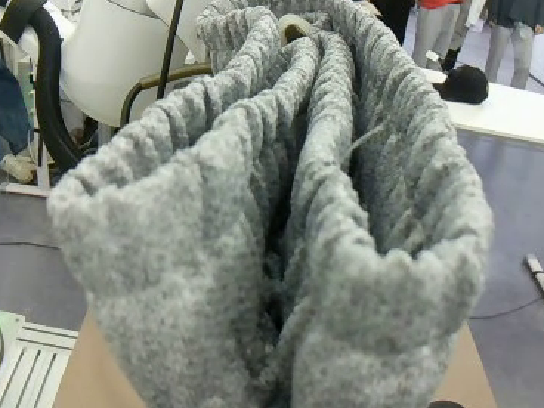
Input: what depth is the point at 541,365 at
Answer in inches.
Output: around 75.5 in
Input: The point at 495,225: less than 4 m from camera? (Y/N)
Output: Y
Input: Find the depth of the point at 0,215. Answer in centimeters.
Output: around 233.9 cm
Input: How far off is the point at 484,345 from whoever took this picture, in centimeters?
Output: around 200.8 cm
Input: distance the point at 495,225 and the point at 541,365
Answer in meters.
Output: around 1.065 m
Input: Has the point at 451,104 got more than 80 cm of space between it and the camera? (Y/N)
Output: Y
